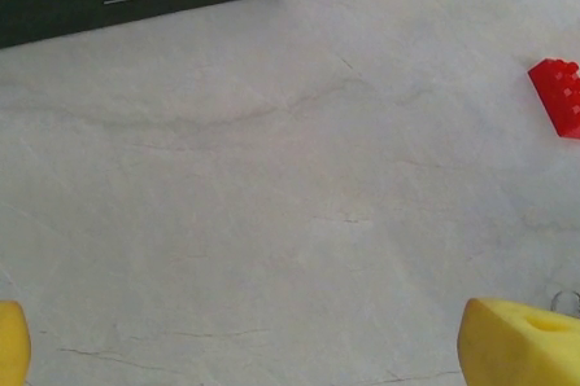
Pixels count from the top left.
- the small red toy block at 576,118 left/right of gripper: right
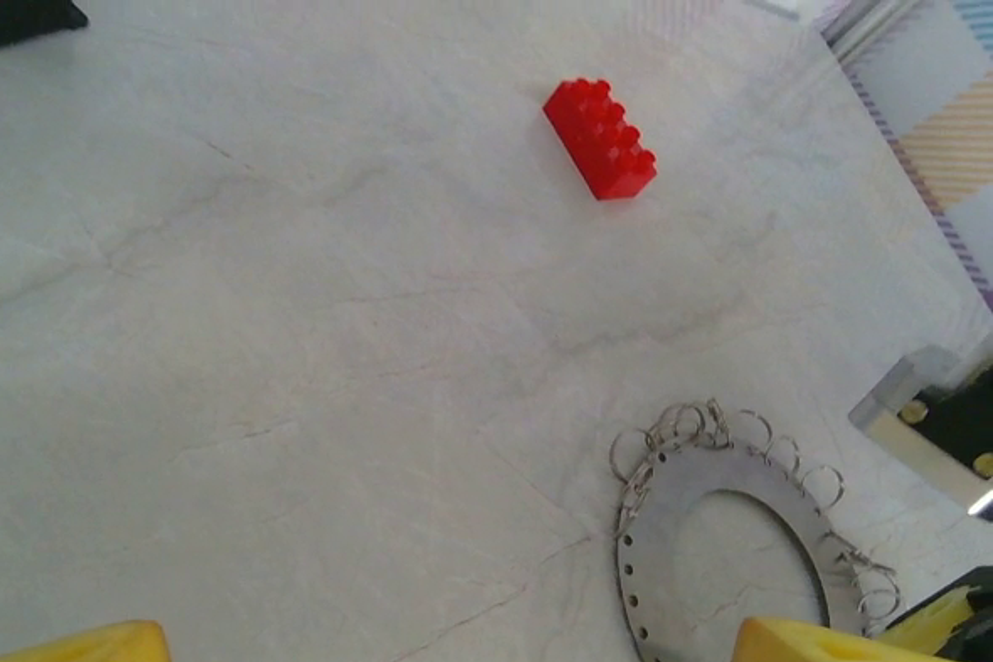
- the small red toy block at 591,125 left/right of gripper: right
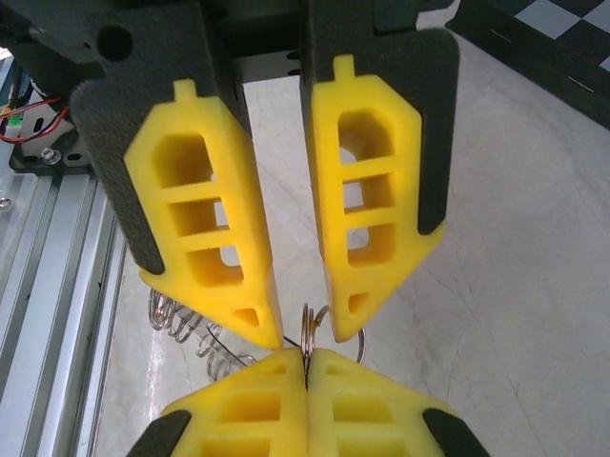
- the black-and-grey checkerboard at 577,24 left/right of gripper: right
